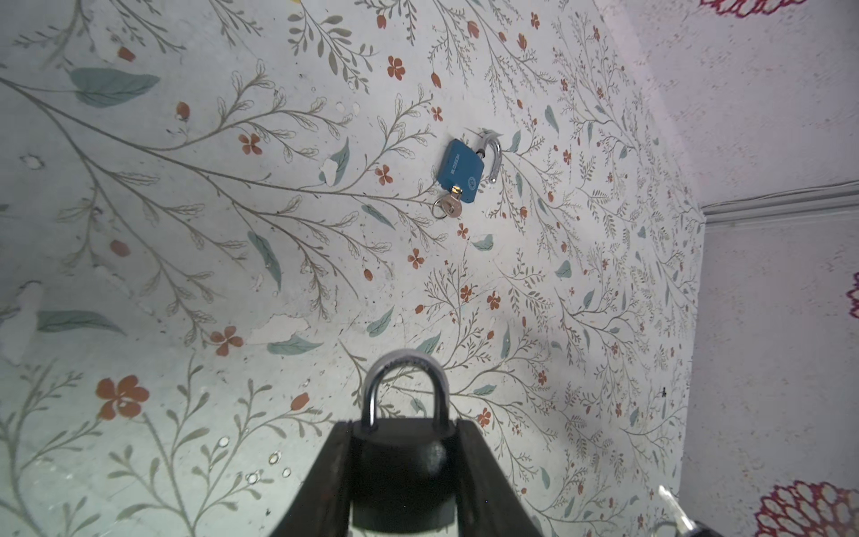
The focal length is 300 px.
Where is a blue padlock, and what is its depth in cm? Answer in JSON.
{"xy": [461, 172], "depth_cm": 24.1}
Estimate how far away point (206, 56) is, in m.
0.163
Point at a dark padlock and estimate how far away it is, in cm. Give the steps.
Pixel: (404, 493)
Opposite edges: (352, 441), (455, 441)
Apparent size = 455 - 352 = 103 px
Actual size ≈ 2.8 cm
Depth = focal length * actual size / apparent size = 300 * 2.8 / 103 = 8.2 cm
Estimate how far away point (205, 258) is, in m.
0.158
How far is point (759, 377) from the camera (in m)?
0.522
